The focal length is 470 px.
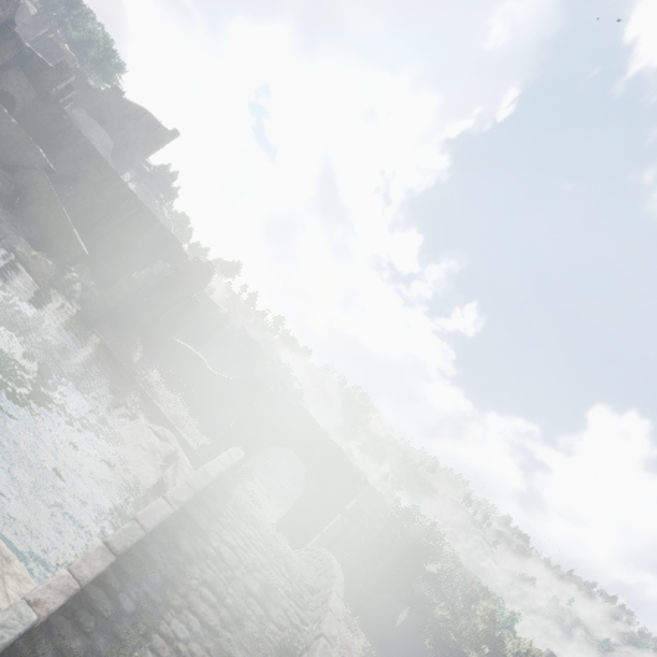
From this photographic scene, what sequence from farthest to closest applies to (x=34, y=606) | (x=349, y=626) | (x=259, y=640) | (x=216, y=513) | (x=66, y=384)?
(x=349, y=626)
(x=66, y=384)
(x=216, y=513)
(x=259, y=640)
(x=34, y=606)

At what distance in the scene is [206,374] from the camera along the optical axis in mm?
37055

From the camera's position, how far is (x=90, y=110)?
6813 cm

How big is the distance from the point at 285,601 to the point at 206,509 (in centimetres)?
246

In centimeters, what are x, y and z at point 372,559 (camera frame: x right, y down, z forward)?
(304, 1645, 3286)

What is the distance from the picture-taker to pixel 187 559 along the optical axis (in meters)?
8.04

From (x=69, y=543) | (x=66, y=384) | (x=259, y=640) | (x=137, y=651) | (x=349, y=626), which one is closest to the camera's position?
(x=137, y=651)

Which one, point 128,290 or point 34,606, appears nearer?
point 34,606

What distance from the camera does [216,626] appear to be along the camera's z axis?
295 inches

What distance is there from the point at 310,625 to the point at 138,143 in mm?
77664

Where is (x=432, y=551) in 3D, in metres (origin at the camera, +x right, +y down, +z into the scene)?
(7.06, 15.38, 31.91)

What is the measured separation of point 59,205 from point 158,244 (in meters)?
10.6

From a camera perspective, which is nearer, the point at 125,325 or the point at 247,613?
the point at 247,613

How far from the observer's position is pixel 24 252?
24.2 metres

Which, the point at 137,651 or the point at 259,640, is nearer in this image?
the point at 137,651

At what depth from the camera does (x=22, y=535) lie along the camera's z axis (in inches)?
419

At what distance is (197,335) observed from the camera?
4517 cm

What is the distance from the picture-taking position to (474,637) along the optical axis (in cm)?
2750

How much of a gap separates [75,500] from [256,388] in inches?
912

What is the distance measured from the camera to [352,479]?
2572 centimetres

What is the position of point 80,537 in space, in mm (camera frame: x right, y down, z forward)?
(-7164, 6017, 13001)

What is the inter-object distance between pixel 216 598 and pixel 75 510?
8339mm

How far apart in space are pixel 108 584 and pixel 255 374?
189ft
